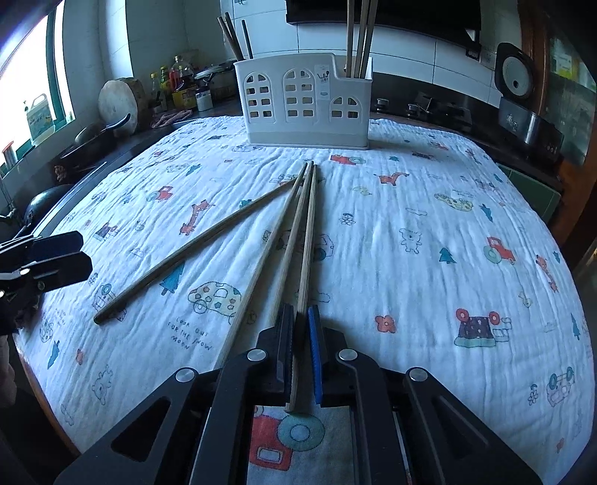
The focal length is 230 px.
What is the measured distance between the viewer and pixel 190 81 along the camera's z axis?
709 millimetres

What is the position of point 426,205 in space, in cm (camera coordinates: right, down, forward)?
(12.9, -4.9, 20.1)

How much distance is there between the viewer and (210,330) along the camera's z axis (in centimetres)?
12.7

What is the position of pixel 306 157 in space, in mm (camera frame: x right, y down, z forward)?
(12, -128, 286)

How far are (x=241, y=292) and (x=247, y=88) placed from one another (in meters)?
0.293

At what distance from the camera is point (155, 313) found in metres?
0.135

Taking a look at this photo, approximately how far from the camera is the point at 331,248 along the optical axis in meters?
0.167

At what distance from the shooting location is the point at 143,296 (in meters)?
0.145

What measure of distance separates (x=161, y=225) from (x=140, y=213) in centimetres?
5.5

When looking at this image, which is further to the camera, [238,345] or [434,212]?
[434,212]

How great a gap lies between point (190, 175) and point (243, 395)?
293 mm

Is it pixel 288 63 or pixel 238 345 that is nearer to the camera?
pixel 238 345

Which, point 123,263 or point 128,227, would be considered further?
point 128,227

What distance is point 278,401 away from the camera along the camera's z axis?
6.4 cm

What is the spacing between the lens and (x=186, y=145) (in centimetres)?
38.6

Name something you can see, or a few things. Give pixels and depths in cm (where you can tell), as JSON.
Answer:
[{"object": "rice cooker", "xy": [523, 97]}, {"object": "printed cloth", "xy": [429, 224], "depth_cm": 18.1}, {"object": "white holder", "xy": [305, 108], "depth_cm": 27.1}]

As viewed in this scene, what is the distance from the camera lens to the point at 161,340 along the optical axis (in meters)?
0.122

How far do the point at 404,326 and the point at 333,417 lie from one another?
6.6cm
